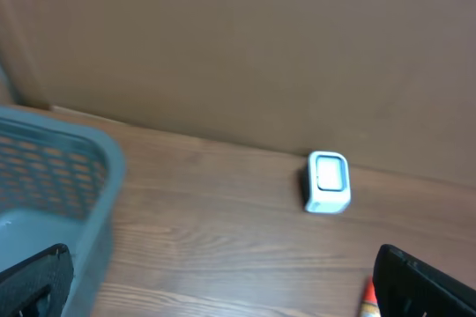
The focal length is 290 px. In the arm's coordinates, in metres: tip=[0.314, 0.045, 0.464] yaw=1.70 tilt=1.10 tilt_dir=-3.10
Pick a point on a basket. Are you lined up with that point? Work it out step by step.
Basket: pixel (29, 167)
Spot straight below the gripper: below the picture
Gap right in the picture ≈ -0.233 m
Gap up in the picture ≈ 0.211 m
Picture right, in the arm's axes = (cos(yaw), sin(yaw)) = (cos(1.70), sin(1.70)) = (-0.129, 0.992)
Picture up, in the arm's axes = (-sin(yaw), cos(yaw)) = (-0.992, -0.129)
Move = gap right × picture right + gap up × picture up = -0.233 × (-0.129, 0.992) + 0.211 × (-0.992, -0.129) = (-0.179, -0.258) m
New position = tip + move = (0.314, 0.045) + (-0.179, -0.258) = (0.135, -0.213) m
Length of the move = √((-0.179)² + (-0.258)²) = 0.314 m
Lined up (within 0.02 m)? 0.314 ≥ 0.02, so no
